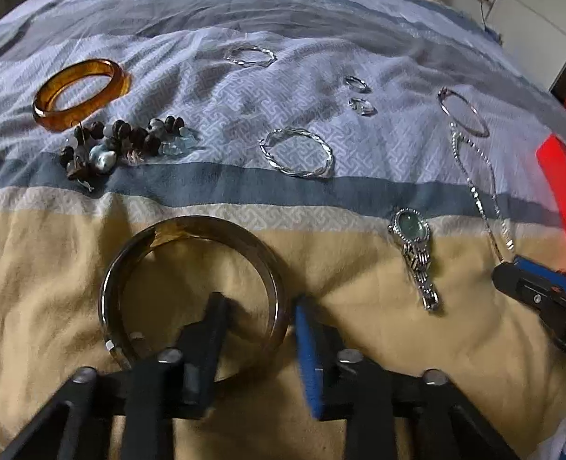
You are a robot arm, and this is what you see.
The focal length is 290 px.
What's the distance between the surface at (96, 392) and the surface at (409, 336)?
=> 11.7 centimetres.
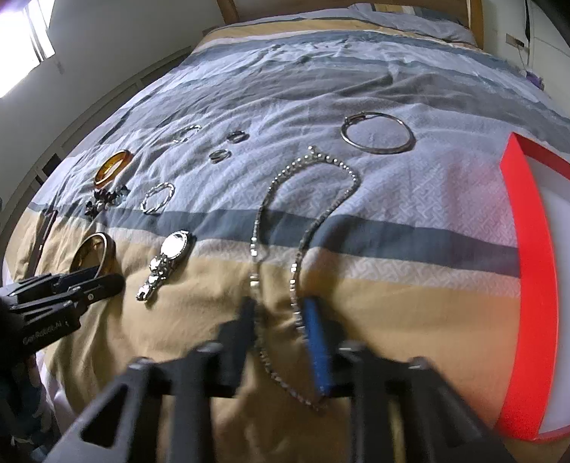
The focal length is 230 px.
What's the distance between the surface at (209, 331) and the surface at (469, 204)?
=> 18.1 centimetres.
